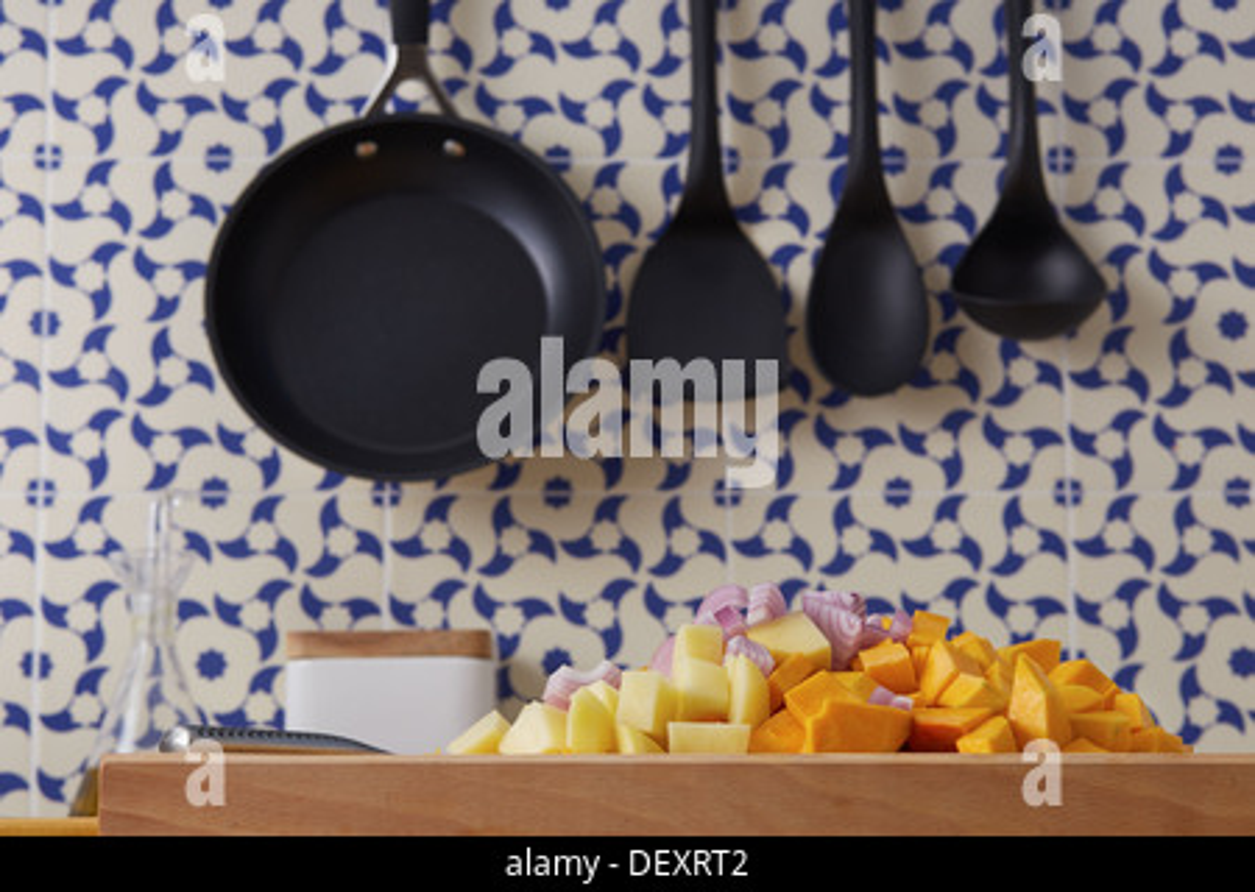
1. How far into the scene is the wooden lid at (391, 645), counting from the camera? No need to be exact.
148 cm.
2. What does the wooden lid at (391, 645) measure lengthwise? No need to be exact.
13 cm.
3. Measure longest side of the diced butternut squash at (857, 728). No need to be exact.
3 cm.
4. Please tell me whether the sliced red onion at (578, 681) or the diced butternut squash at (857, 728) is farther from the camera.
The sliced red onion.
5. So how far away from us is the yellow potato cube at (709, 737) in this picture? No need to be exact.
80 cm.
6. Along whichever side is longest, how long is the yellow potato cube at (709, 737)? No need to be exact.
3 cm.
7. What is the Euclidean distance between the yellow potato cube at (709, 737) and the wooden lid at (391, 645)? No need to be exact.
70 cm.
